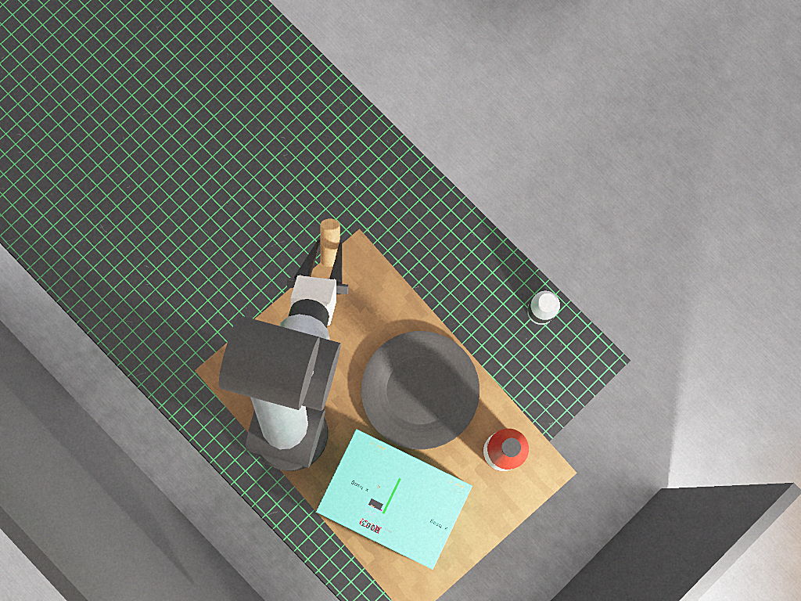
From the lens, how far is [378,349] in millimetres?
2348

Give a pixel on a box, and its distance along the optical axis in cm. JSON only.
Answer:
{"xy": [394, 498], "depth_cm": 226.5}

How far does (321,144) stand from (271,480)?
599 mm

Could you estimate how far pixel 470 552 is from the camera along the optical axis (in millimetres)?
2316

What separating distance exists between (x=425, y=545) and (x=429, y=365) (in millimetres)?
312

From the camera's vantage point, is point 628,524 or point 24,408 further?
point 628,524

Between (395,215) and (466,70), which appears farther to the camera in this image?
(466,70)

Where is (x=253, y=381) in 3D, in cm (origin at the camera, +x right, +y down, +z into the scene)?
(-18.7, 10.3, 172.1)

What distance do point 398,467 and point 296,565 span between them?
1.02 meters

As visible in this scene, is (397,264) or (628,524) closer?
(397,264)

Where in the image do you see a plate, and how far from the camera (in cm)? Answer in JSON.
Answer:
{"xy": [420, 390], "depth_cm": 235.2}

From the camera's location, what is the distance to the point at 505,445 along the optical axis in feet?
7.06

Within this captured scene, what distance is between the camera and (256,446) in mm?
2200

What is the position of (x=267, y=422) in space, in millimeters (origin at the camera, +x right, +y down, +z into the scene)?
(-193, 177, 1980)

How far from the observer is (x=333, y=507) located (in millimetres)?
2263

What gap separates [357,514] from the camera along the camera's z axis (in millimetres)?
2261

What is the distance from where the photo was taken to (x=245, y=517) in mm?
3220

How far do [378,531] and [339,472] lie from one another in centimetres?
11.9

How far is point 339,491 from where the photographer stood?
89.23 inches
